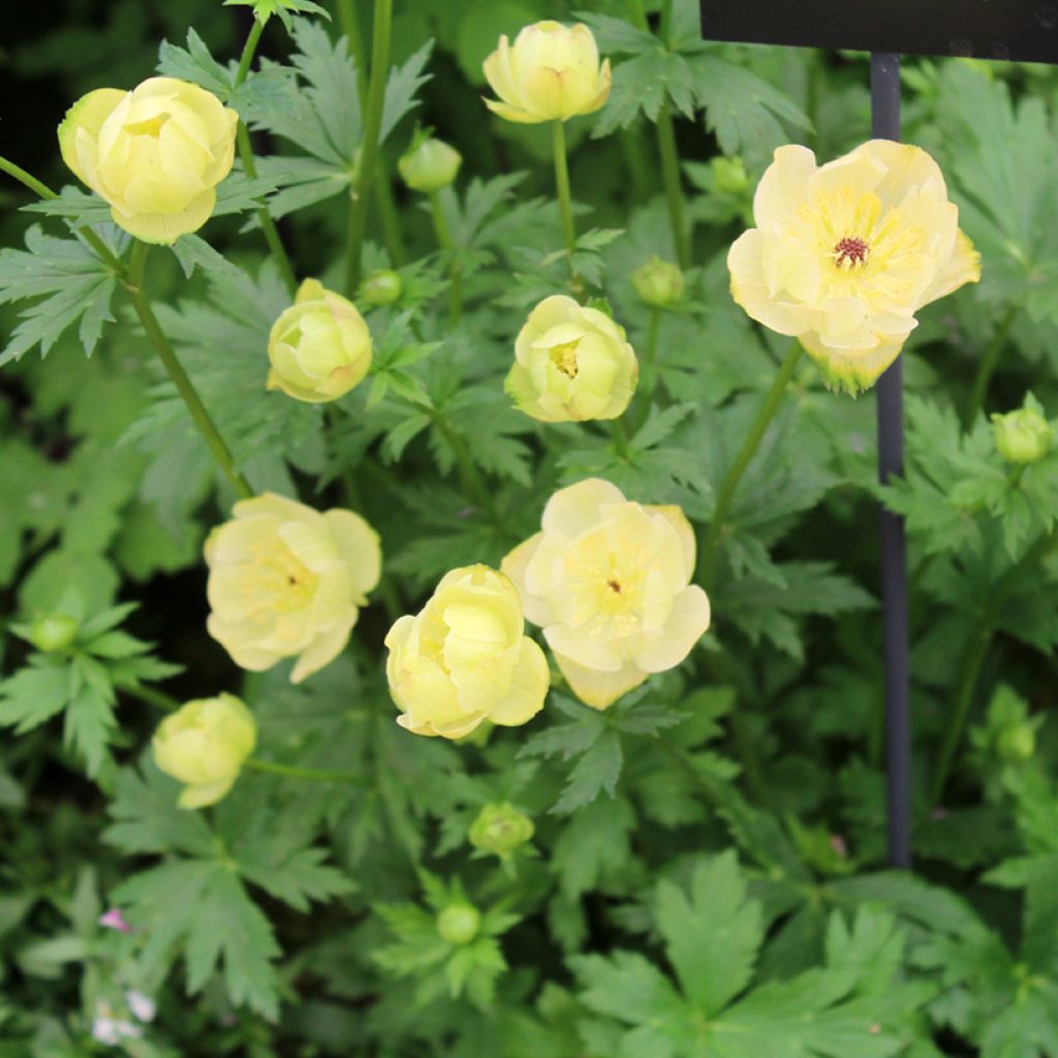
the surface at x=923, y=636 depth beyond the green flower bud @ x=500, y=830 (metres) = 0.16
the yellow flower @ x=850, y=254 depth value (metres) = 0.46
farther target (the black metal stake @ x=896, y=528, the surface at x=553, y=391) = black metal stake @ x=896, y=528
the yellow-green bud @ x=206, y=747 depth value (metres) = 0.54
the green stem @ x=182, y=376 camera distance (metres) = 0.50
